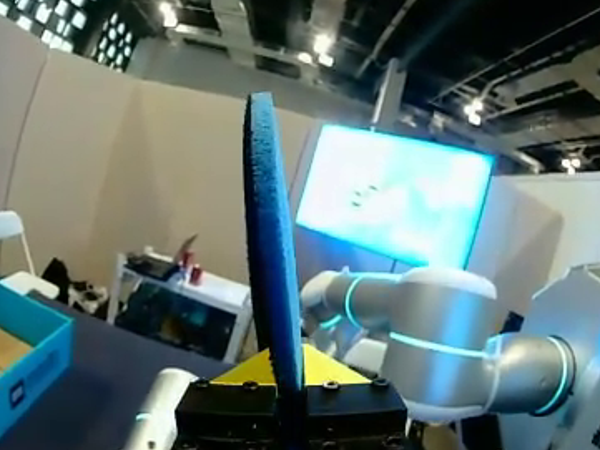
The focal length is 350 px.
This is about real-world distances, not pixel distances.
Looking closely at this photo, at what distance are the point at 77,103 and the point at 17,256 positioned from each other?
128.1cm

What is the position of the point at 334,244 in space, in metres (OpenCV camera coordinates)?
(0.224, 0.129, 2.256)

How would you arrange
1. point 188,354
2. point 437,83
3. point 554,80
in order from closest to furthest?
point 188,354
point 554,80
point 437,83

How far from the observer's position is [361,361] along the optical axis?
1601 mm

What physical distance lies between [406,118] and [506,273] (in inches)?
232.60

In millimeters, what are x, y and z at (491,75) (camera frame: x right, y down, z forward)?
(3672, -2815, 5560)

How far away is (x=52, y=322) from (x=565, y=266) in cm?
330.1

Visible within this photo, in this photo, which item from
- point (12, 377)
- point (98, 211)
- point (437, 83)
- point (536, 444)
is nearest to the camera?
point (536, 444)

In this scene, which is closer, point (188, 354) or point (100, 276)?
point (188, 354)

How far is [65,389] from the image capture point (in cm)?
62.3

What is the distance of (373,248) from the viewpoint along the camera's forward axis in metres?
1.895

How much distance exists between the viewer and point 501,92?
5.680 metres

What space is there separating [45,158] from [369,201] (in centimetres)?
227.6

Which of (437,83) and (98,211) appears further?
(437,83)

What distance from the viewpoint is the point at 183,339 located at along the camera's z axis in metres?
1.875

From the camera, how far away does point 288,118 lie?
2393mm

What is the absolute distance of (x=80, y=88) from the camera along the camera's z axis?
2103 millimetres

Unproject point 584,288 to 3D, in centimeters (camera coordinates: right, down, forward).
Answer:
(42.9, 10.0, 39.7)

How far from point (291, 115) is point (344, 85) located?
5552 mm

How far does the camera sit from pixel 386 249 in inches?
72.74

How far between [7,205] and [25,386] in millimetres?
2154

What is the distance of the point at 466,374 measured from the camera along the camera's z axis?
33.7cm
